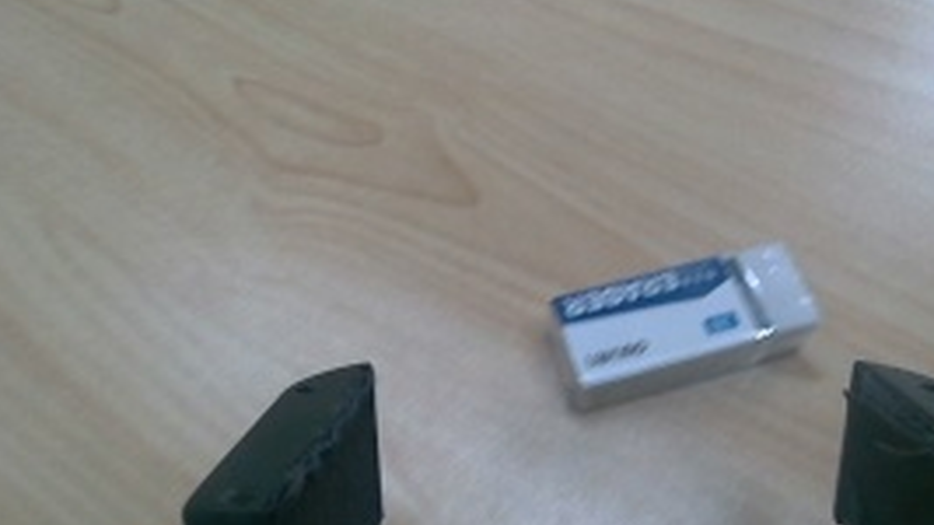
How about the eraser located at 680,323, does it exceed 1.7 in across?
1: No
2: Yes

1

